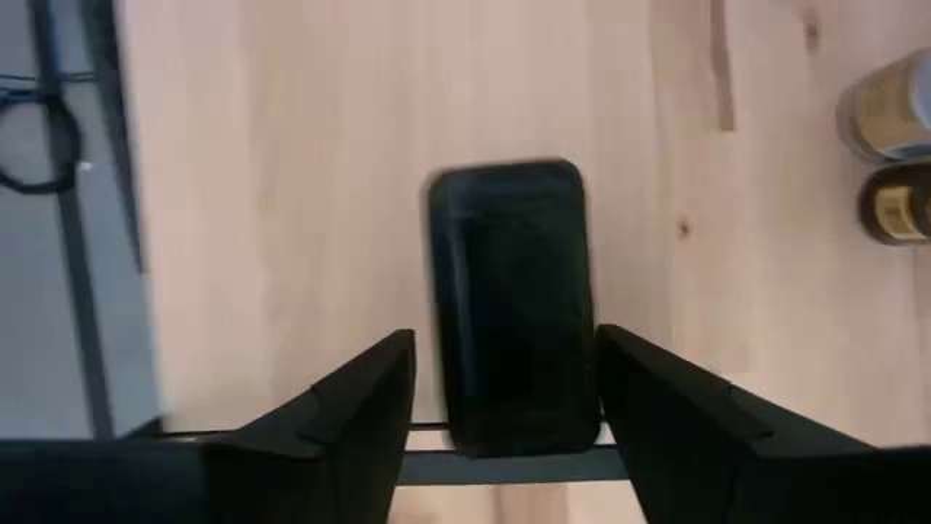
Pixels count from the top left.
1. Depth estimate for the dark boxy tin at <509, 262>, please. Give it in cm. Roughly is fine. Return JSON.
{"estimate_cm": 9}
